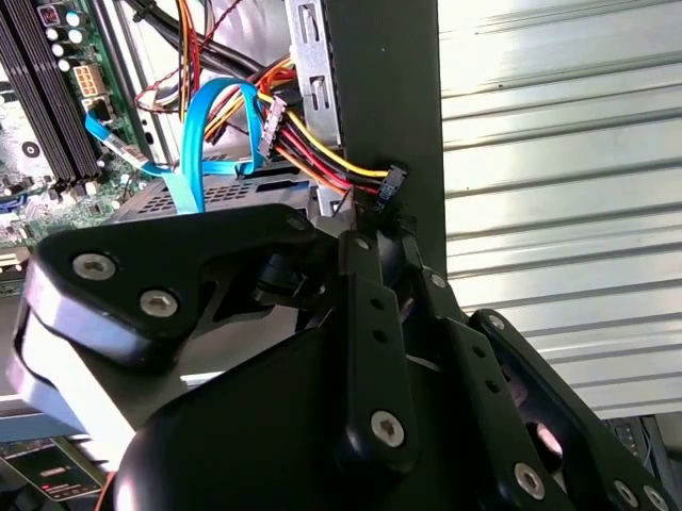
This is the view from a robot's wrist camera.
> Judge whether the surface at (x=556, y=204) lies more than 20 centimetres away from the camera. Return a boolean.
True
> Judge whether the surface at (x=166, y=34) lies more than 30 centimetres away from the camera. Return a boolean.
False
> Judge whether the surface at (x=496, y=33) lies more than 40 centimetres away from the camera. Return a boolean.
False
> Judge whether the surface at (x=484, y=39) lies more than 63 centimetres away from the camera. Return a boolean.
False
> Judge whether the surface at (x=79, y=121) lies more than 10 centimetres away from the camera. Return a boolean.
True
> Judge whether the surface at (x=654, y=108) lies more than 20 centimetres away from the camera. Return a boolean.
True
